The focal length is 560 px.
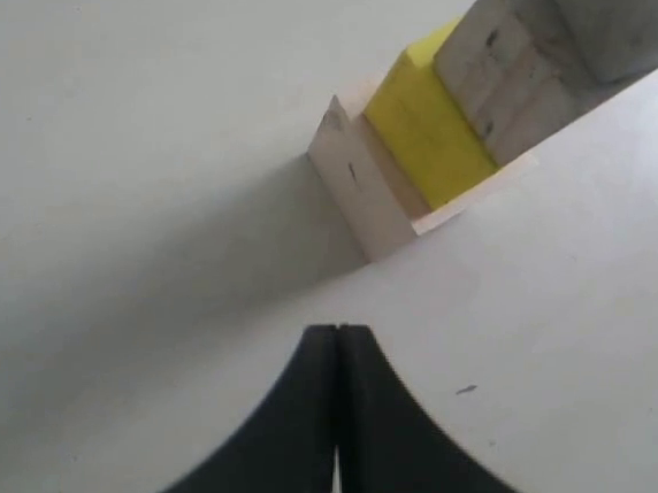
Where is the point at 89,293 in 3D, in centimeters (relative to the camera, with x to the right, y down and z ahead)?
(-12.6, 2.5, 30.4)

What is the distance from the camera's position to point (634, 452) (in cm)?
35.3

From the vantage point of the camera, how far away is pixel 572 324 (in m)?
0.361

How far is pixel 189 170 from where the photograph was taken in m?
0.328

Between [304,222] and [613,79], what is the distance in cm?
20.2

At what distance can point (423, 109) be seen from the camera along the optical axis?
0.739ft

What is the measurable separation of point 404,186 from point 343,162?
0.153 feet

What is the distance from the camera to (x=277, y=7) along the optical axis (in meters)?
0.362

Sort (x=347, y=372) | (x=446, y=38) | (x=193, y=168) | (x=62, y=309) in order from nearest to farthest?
1. (x=347, y=372)
2. (x=446, y=38)
3. (x=62, y=309)
4. (x=193, y=168)

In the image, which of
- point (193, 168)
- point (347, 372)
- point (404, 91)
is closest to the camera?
point (347, 372)

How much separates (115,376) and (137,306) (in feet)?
0.120

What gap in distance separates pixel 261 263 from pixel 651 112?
12.05 inches

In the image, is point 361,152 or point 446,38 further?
point 361,152

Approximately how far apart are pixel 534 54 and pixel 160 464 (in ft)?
0.841

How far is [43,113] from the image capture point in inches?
12.51

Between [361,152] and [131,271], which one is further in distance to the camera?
[131,271]

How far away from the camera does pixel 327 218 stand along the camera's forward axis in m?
0.340

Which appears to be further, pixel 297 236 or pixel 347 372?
pixel 297 236

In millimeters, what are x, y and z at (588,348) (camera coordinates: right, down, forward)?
(163, 64, 360)

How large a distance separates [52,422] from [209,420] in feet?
0.248

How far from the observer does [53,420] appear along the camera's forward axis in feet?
0.948

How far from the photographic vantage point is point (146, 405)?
0.299 metres

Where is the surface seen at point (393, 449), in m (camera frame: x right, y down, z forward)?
(0.008, 0.026, 0.074)
